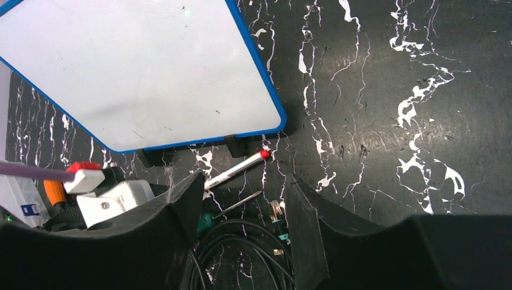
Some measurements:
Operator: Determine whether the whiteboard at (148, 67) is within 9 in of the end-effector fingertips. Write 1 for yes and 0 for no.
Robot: 1
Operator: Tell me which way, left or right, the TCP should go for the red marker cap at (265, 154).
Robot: right
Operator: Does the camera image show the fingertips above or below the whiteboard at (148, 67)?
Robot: below
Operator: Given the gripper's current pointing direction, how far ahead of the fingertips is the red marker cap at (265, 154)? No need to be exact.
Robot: 11 cm
